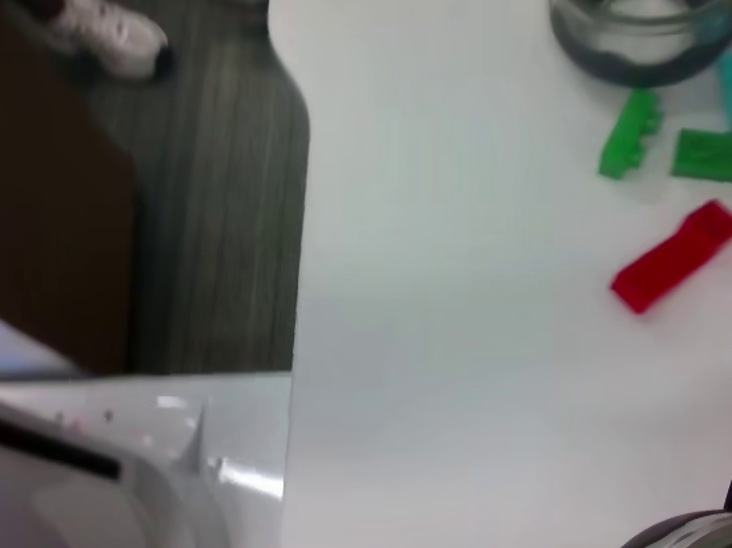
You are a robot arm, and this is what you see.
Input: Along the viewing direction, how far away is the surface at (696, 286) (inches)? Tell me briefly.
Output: It's roughly 11.3 inches from the lens.
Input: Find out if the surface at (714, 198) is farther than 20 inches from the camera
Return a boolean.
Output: false
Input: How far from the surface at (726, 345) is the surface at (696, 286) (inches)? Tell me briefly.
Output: I'd say 0.9 inches.
